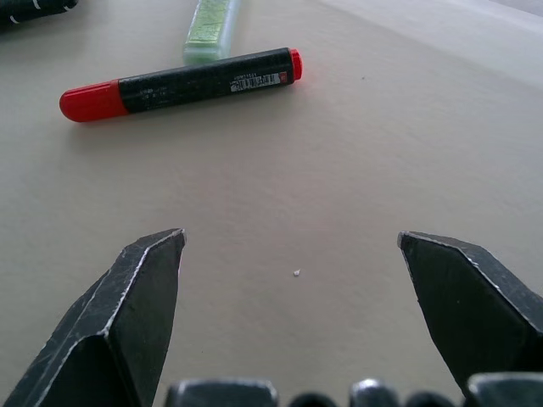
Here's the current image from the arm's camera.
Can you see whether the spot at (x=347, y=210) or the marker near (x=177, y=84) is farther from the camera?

marker near (x=177, y=84)

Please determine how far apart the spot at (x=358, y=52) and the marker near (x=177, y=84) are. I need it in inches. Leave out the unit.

4.3

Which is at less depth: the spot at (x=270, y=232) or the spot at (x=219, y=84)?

spot at (x=270, y=232)

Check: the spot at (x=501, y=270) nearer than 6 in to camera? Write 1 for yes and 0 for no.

1

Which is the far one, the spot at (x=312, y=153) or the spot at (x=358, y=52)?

spot at (x=358, y=52)

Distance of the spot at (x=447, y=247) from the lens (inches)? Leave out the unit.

3.1

